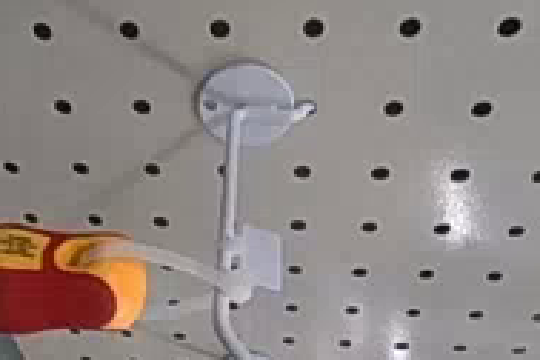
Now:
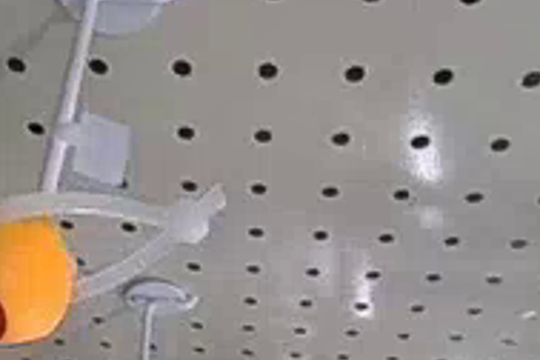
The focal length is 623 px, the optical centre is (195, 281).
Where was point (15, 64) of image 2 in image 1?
[151, 168]
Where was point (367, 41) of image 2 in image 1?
[476, 149]
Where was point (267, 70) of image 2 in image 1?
[379, 172]
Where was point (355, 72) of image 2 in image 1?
[460, 174]
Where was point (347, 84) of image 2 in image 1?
[452, 184]
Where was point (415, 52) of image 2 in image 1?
[521, 159]
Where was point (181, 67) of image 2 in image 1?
[301, 170]
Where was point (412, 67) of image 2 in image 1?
[515, 169]
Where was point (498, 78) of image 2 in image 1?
out of view
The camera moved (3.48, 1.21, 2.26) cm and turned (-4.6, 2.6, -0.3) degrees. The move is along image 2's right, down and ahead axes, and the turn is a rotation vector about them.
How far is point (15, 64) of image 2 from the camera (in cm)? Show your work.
In image 1: (151, 168)
Lens distortion: small
Without the rotation = (151, 168) rotated by (4.6, -2.6, 0.3) degrees = (122, 115)
Disparity in x = 122 - 15 = 107 px
Pixels from centre = 122 - 195 = -73 px
Depth = (focal length · move right - pixels from centre · move ahead) / disparity = (623 · 3.48 - (-73) · 2.26) / 107 = (2168.04 - (-164.98)) / 107 = 2333.02 / 107 = 21.8 cm
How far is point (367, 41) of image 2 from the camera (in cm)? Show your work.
In image 1: (476, 149)
Lens distortion: small
Without the rotation = (476, 149) rotated by (4.6, -2.6, 0.3) degrees = (449, 100)
Disparity in x = 449 - 367 = 82 px
Pixels from centre = 449 - 195 = 254 px
Depth = (focal length · move right - pixels from centre · move ahead) / disparity = (623 · 3.48 - 254 · 2.26) / 82 = (2168.04 - 574.04) / 82 = 1594 / 82 = 19.4 cm
